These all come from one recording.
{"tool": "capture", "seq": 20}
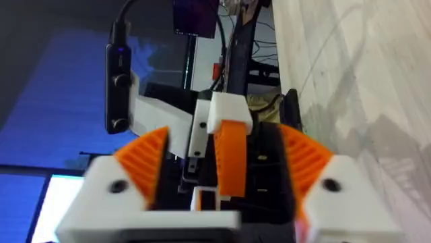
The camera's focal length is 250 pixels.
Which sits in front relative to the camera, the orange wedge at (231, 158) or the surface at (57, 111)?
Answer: orange wedge at (231, 158)
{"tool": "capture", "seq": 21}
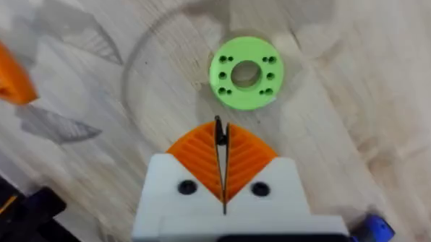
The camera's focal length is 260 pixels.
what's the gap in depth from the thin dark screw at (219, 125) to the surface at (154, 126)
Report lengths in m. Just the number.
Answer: 0.18
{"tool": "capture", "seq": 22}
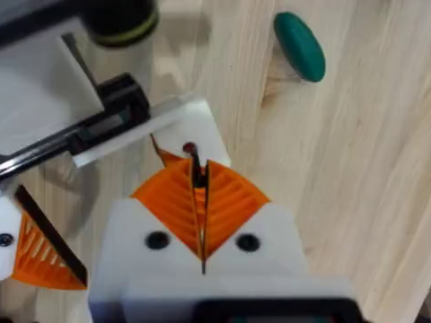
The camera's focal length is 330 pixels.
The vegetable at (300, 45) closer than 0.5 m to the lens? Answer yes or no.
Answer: yes
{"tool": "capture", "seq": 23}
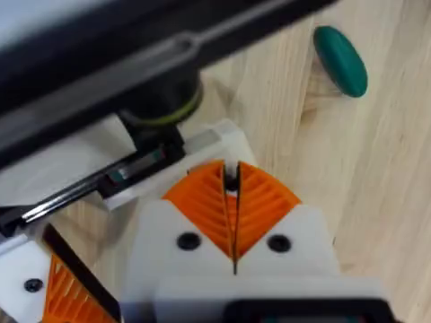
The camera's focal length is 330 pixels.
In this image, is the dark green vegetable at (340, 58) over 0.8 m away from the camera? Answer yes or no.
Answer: no
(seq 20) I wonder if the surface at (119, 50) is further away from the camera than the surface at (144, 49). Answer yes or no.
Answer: no
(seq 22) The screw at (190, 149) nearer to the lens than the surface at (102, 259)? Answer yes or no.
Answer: no
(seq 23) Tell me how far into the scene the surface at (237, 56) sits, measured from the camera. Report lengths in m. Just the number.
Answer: 0.35
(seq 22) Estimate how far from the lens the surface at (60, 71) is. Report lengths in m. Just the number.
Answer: 0.12
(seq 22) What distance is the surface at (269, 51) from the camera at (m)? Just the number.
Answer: 0.39
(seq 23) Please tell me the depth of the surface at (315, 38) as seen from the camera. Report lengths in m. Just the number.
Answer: 0.35
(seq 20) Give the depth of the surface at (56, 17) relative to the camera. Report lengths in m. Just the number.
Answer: 2.59
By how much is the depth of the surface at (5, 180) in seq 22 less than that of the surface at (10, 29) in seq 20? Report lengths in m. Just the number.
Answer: 2.28
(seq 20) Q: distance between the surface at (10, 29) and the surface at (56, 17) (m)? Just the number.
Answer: 0.43
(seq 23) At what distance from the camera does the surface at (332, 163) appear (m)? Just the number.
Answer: 0.42
